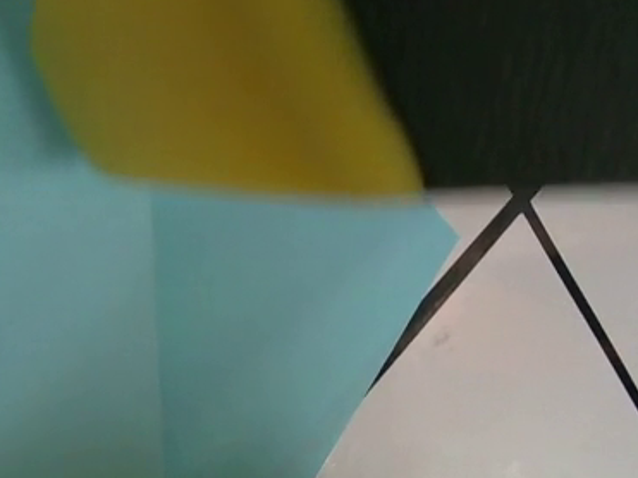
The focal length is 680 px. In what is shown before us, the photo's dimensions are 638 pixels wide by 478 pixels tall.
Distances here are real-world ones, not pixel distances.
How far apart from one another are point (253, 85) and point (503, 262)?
0.352ft

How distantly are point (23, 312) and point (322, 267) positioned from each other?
4.9 cm

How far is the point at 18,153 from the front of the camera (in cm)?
9.2

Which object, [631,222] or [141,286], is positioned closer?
[141,286]

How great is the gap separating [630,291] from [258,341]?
4.21 inches

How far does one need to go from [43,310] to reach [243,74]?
0.188 ft

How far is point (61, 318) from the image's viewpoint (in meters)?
0.09

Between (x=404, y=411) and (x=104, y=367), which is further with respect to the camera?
(x=404, y=411)

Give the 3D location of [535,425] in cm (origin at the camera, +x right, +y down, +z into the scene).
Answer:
(4.5, 3.9, 14.0)

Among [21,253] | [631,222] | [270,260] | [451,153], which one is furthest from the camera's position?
[631,222]

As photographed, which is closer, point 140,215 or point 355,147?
point 355,147

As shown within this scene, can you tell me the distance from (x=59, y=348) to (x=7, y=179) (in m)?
0.02

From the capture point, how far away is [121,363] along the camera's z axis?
9.4cm

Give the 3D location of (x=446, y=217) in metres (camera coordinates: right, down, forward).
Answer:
(0.025, -0.004, 0.136)

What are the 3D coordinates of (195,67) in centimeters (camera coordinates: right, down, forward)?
(-0.9, -1.2, 4.9)

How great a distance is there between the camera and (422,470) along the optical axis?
120 mm

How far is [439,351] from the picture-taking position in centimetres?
12.8

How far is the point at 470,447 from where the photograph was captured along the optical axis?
12.8cm

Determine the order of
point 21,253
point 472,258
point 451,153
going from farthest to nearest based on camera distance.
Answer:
point 472,258
point 21,253
point 451,153

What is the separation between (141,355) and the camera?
0.10 meters

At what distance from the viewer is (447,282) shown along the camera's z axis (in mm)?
133

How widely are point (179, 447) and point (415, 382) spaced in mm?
47

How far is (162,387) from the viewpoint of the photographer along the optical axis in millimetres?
96
